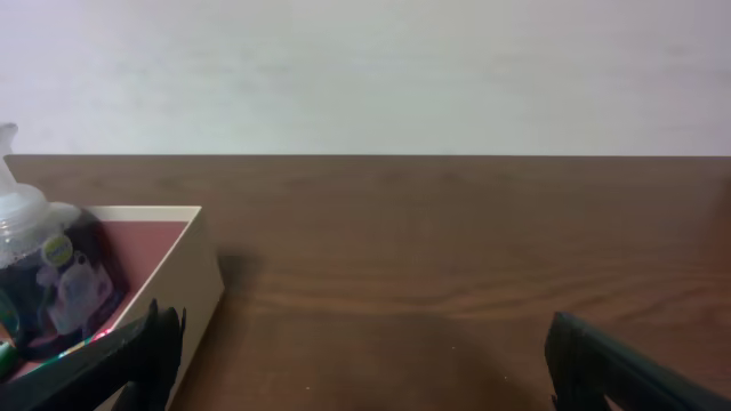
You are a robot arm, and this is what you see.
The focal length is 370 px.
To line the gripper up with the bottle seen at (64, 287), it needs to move 22.5 cm to the left.
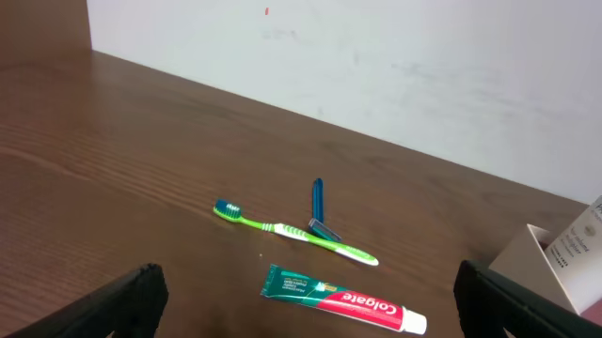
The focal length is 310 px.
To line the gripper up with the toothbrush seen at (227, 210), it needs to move 8.1 cm to the left.
